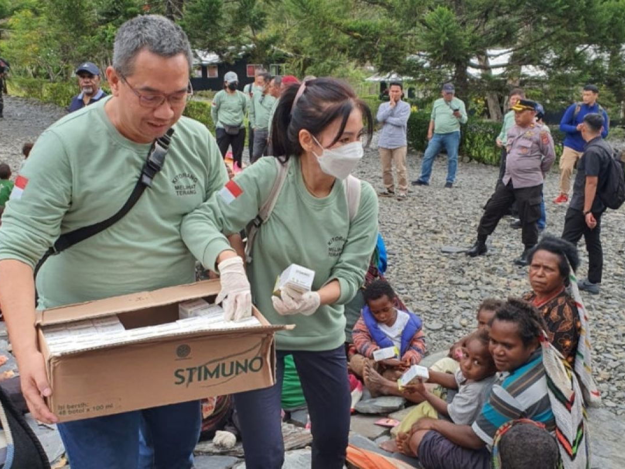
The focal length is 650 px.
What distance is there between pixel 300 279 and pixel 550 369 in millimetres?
1475

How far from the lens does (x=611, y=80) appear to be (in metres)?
16.8

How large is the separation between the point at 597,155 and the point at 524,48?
36.3 ft

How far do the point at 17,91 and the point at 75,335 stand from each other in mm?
29617

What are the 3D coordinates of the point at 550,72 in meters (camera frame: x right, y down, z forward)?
(5.88, -4.00, 16.02)

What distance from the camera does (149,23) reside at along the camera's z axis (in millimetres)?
1755

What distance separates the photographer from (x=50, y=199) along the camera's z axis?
1.72m

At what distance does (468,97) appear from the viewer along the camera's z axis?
54.6 feet

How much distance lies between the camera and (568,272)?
12.9 ft

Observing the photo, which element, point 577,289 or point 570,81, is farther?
point 570,81

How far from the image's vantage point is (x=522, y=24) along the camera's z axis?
1602cm

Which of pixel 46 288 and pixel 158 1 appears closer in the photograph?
pixel 46 288

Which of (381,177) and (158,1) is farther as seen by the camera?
(158,1)

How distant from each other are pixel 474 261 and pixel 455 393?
12.2 ft

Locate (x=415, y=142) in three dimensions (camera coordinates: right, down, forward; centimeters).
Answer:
(257, -228, 1613)

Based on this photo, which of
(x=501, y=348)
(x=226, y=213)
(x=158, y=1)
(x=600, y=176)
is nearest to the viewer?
(x=226, y=213)

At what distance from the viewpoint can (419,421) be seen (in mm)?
3503

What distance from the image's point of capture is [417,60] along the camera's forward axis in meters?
16.3

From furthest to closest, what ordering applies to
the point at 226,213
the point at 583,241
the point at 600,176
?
the point at 583,241 > the point at 600,176 > the point at 226,213

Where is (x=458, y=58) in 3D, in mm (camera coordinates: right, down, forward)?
(3562, -4285, 15817)

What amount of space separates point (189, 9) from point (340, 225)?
17.9 meters

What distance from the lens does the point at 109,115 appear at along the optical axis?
1.87 metres

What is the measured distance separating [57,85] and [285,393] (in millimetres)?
21589
